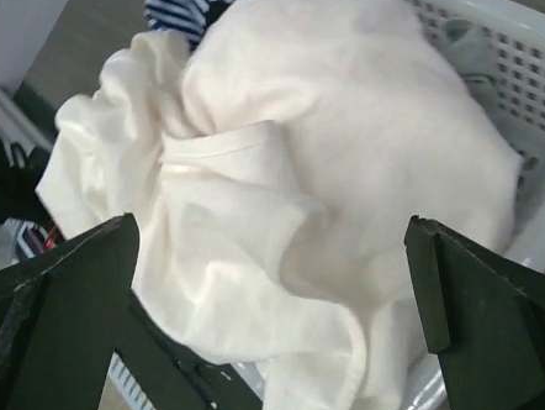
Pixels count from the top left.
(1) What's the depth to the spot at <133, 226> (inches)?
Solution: 5.8in
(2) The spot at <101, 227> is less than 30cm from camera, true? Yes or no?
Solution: Yes
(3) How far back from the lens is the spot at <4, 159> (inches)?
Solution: 20.4in
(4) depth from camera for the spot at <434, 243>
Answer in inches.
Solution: 5.1in
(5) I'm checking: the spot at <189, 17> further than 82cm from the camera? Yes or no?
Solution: No
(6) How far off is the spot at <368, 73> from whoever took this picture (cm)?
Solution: 24.0cm
